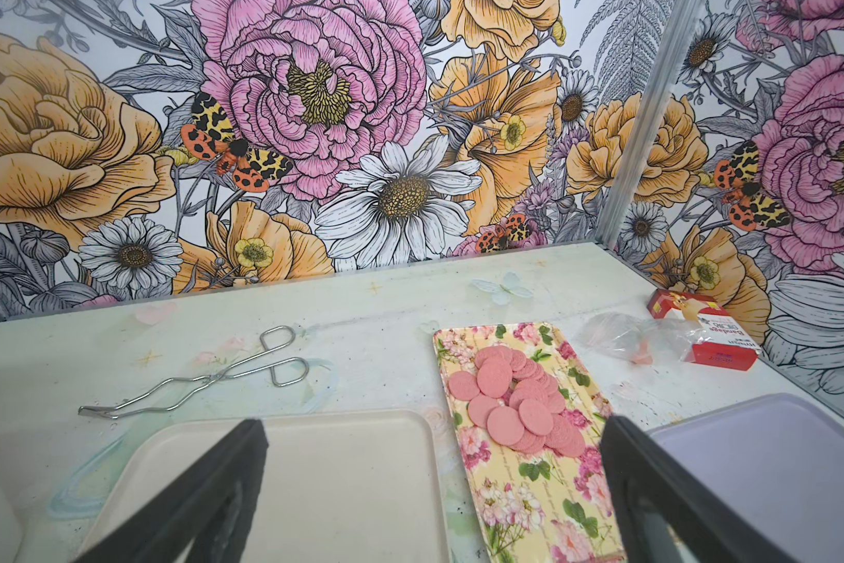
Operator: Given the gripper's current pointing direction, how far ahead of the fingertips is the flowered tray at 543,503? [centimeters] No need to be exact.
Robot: 14 centimeters
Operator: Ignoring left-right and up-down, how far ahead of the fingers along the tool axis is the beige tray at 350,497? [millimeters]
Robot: 140 millimeters
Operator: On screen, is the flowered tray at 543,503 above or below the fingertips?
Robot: below
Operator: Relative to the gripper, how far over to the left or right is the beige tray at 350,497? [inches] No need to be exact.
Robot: left by 3 inches
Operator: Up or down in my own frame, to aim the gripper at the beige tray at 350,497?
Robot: down
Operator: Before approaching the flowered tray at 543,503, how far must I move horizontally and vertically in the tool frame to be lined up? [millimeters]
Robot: right by 109 millimeters and down by 299 millimeters
